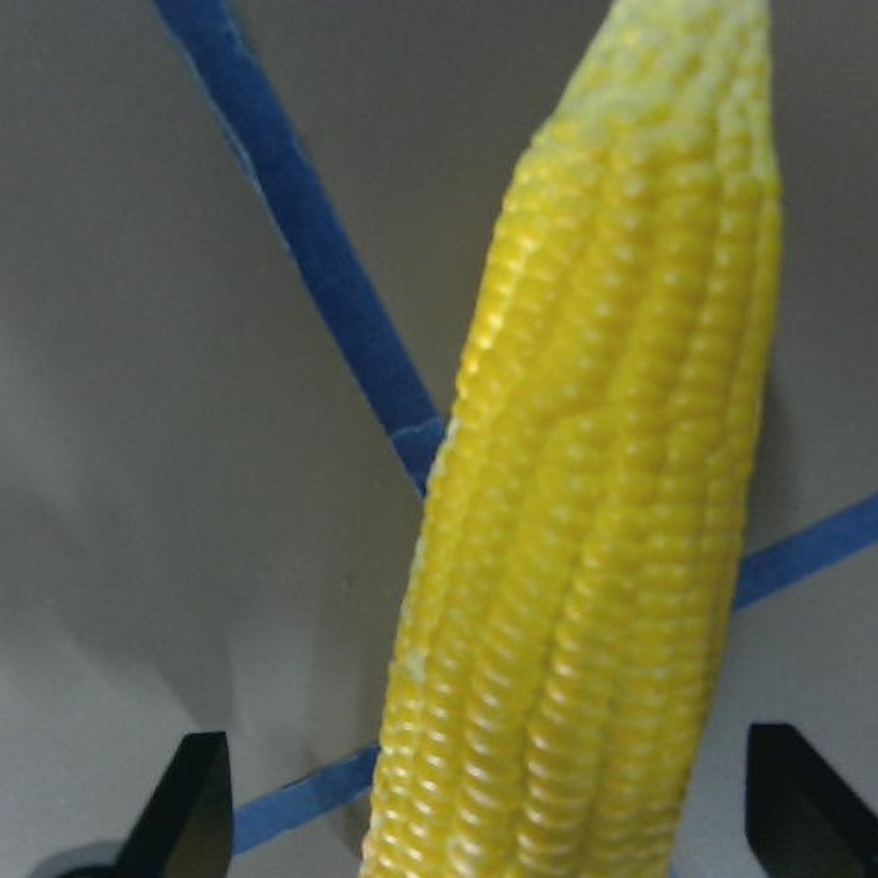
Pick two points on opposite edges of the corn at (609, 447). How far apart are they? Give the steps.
Real size ≈ 4.4 cm
Edges: (450, 416), (750, 476)
Apparent size = √((750 - 450)² + (476 - 416)²) = 306 px
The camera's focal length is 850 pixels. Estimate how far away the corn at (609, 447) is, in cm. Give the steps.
Depth = focal length × real size / apparent size = 850 × 4.4 / 306 = 12.2 cm
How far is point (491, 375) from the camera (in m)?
0.12
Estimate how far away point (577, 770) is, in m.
0.12
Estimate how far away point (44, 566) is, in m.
0.15
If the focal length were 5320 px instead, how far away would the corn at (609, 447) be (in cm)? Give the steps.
Depth = focal length × real size / apparent size = 5320 × 4.4 / 306 = 76.5 cm
